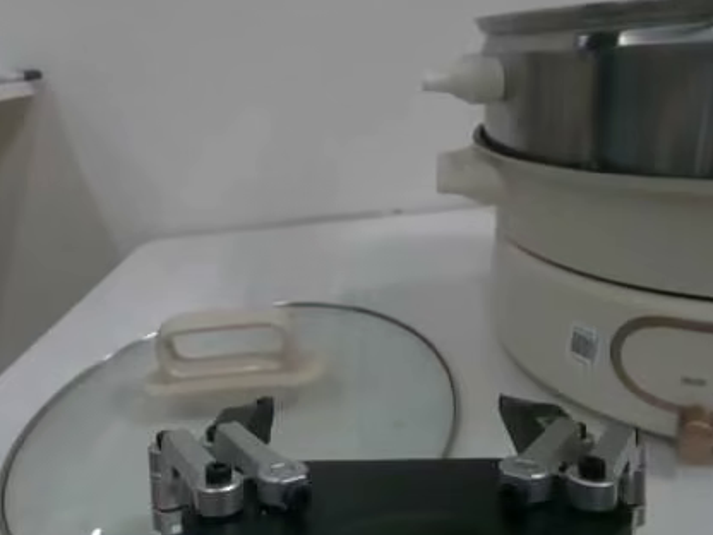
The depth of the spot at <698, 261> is 9.9 inches.
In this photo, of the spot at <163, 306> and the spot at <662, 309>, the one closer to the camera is the spot at <662, 309>.
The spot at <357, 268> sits 22.7 inches from the camera.
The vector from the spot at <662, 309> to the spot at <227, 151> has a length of 21.9 inches.
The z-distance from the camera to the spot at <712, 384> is 10.4 inches.
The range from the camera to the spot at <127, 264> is 25.9 inches.
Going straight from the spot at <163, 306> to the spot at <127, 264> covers 5.8 inches.
